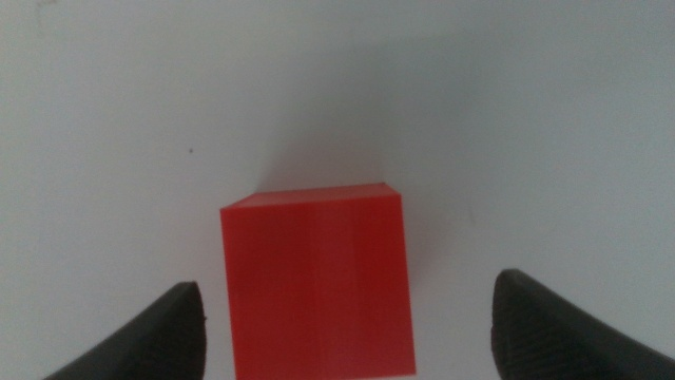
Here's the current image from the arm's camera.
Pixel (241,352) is 5 centimetres above the table.
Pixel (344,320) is 5 centimetres above the table.
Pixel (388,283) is 5 centimetres above the table.
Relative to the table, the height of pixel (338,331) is 5 centimetres.
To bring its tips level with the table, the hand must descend 6 centimetres.
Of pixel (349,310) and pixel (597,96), pixel (597,96) is lower.
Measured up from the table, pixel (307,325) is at 5 centimetres.
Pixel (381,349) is 5 centimetres above the table.
